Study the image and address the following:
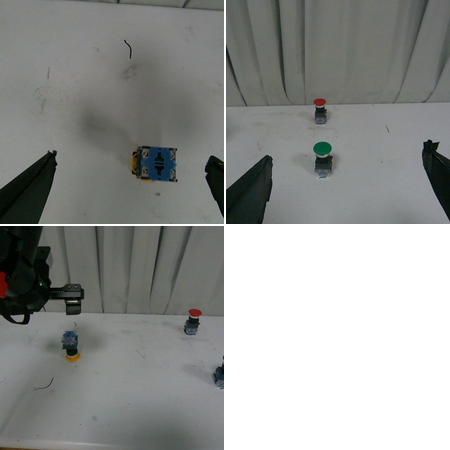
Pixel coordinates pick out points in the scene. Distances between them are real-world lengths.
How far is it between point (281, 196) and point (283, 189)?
0.016 m

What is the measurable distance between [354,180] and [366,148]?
117mm

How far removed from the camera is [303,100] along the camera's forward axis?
0.694m

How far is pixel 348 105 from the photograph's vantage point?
0.713 metres

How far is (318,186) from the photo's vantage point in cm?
39.2

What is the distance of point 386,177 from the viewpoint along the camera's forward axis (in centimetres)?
42.0

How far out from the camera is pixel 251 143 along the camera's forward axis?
509 mm

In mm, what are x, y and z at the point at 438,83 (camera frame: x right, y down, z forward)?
(347, -98, 667)

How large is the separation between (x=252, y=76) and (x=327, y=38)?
0.933ft

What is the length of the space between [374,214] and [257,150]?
332mm

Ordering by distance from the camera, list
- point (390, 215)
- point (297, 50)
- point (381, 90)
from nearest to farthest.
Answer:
1. point (390, 215)
2. point (297, 50)
3. point (381, 90)

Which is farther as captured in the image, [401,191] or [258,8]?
[258,8]

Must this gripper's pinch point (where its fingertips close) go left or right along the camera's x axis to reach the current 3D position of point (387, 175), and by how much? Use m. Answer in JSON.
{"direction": "right", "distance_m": 0.110}

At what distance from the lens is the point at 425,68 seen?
631 mm

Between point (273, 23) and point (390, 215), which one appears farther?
point (273, 23)

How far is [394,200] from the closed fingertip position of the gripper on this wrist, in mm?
329

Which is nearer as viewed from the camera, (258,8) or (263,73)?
(258,8)

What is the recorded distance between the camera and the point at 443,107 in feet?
2.328

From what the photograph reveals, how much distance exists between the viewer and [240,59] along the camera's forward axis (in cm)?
57.8

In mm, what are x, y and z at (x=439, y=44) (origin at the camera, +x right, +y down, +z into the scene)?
(308, -207, 585)

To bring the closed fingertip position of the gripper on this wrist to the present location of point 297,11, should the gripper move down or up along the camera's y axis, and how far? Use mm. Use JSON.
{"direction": "up", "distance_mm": 303}

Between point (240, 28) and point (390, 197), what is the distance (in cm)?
59.4

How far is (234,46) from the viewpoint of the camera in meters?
0.550

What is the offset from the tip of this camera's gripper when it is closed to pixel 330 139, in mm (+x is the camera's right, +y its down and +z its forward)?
(-23, 55, 433)

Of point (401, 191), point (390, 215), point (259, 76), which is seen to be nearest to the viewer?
point (390, 215)

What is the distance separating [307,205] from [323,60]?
42.2cm

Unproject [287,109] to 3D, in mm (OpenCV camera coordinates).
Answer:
(-187, -9, 680)
